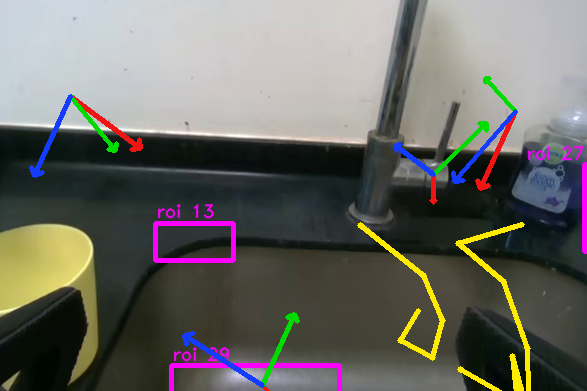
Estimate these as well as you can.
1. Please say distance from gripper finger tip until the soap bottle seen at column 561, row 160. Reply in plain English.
About 0.407 metres.
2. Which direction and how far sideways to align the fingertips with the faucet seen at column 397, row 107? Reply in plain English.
0.093 metres right or so.
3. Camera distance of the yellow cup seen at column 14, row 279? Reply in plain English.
0.236 metres or so.
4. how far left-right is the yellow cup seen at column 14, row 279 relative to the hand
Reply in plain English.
About 0.166 metres left, I think.
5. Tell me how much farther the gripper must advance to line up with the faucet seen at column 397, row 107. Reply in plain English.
The faucet seen at column 397, row 107 is 0.263 metres ahead.
